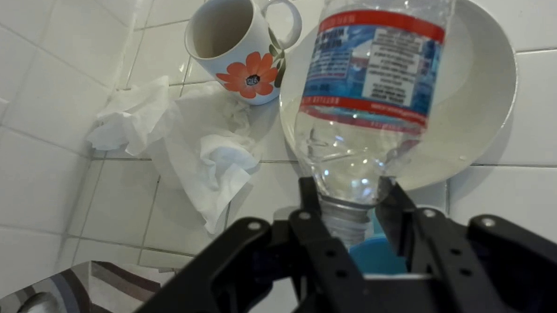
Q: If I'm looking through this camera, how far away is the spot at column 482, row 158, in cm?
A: 29.3
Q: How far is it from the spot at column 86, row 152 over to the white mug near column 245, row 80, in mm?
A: 286
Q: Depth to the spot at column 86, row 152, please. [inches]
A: 19.5
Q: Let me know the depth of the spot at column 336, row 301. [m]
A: 0.076
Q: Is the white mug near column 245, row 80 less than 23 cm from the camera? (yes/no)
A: No
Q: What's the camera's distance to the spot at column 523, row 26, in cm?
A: 31.8
